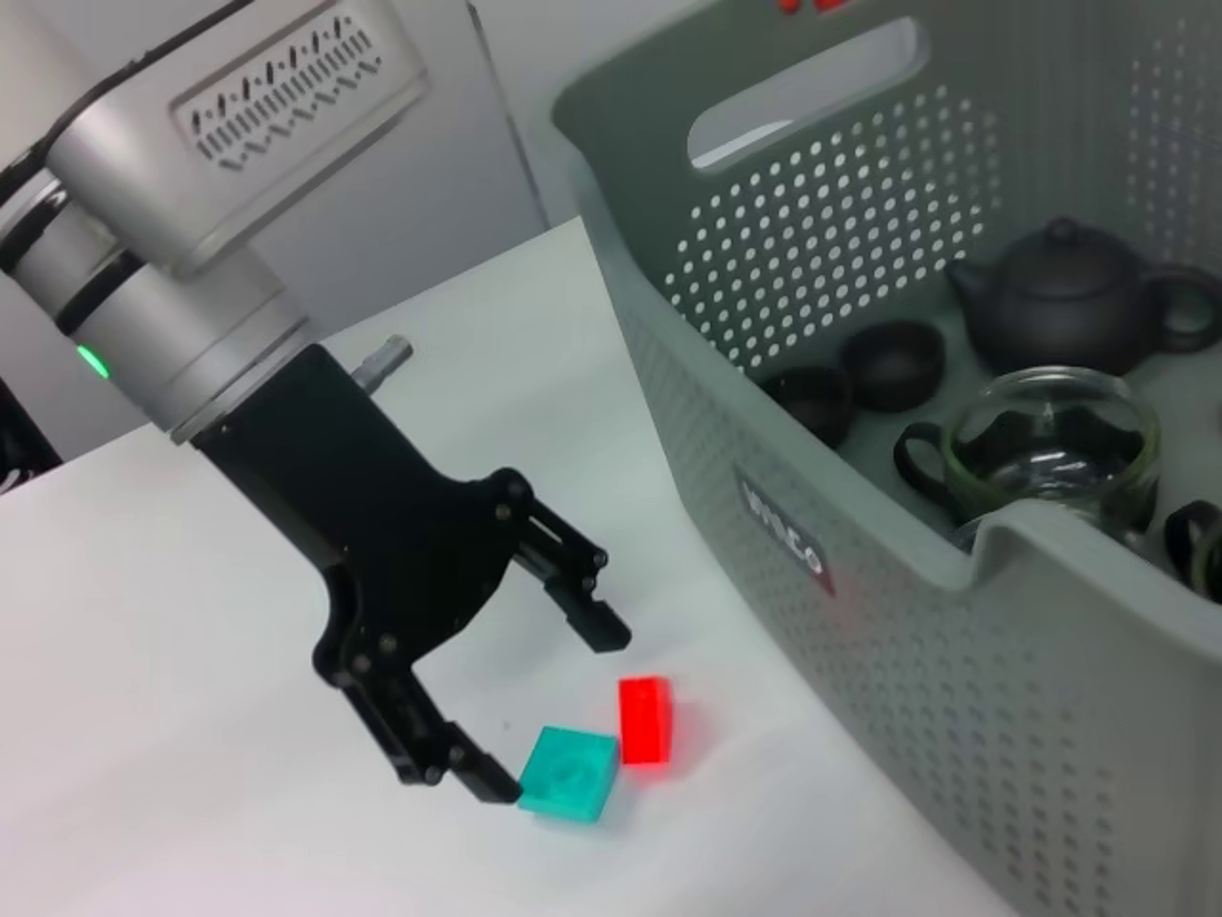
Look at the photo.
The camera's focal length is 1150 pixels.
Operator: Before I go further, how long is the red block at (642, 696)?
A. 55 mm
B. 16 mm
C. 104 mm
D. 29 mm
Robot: D.
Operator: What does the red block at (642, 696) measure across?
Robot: 18 mm
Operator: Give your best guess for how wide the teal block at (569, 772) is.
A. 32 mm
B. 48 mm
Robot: A.
